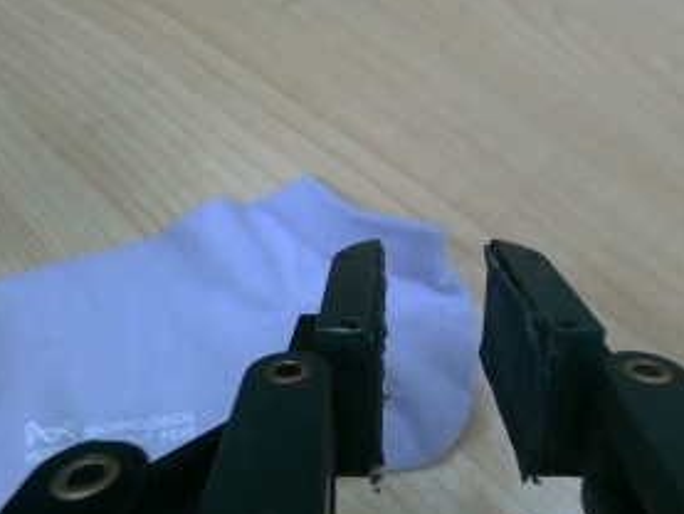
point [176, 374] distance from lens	15 cm.
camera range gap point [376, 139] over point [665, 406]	13 cm.
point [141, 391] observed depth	15 cm.
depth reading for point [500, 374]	9 cm.
